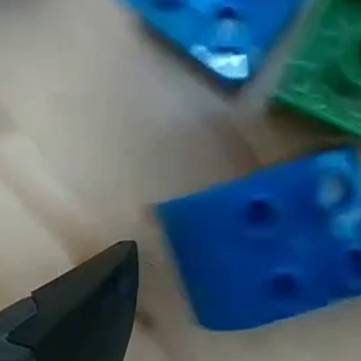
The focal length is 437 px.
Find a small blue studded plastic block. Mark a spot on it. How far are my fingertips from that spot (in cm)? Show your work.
Where the fingertips would meet: at (257, 260), depth ≈ 10.9 cm
Small blue studded plastic block: at (279, 255), depth ≈ 8.6 cm
Ahead = object depth - fingertip depth = 8.6 - 10.9 = -2.3 cm
Right of the fingertips ≈ 0.2 cm
Down from the fingertips ≈ -0.5 cm
Total distance = sqrt(ahead^2 + right^2 + down^2) = sqrt((-2.3)^2 + 0.2^2 + (-0.5)^2) = 2.4 cm
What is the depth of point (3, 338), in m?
0.060
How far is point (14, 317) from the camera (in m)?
0.067
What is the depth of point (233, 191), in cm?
8.7
